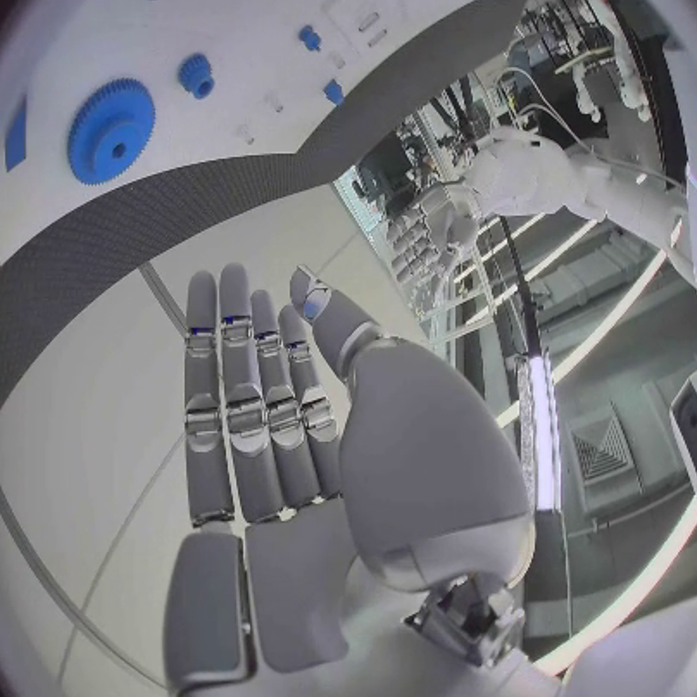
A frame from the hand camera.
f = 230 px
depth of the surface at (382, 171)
159.5 cm
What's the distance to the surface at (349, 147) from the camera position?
50.7 cm
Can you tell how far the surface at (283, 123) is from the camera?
24.5 cm
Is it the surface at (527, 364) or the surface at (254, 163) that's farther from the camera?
the surface at (527, 364)
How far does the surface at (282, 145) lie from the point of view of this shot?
29.7 cm
